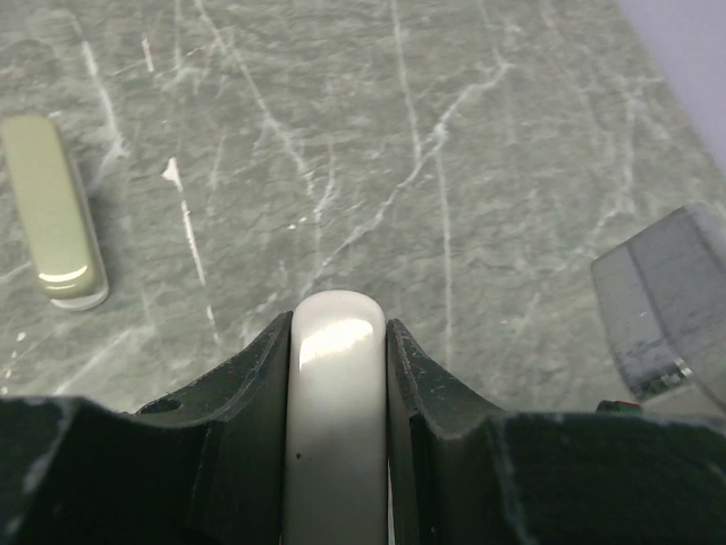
(1) i need the depth for the spot at pixel [359, 474]
Report lengths in inches. A rough figure will do.
Solution: The camera is separated from the spot at pixel [359, 474] by 5 inches.
(2) How far is the spot at pixel [683, 231] from me, looking through this camera? Report lengths in inches. A rough figure will do.
Solution: The spot at pixel [683, 231] is at a depth of 3 inches.
(3) Between the spot at pixel [389, 362] and the spot at pixel [187, 118], which is at greater depth?
Solution: Between the spot at pixel [389, 362] and the spot at pixel [187, 118], the more distant from the lens is the spot at pixel [187, 118].
(4) Could you figure out which of the spot at pixel [318, 497] and the spot at pixel [114, 127] is farther away?
Solution: Between the spot at pixel [318, 497] and the spot at pixel [114, 127], the one lying at greater depth is the spot at pixel [114, 127].
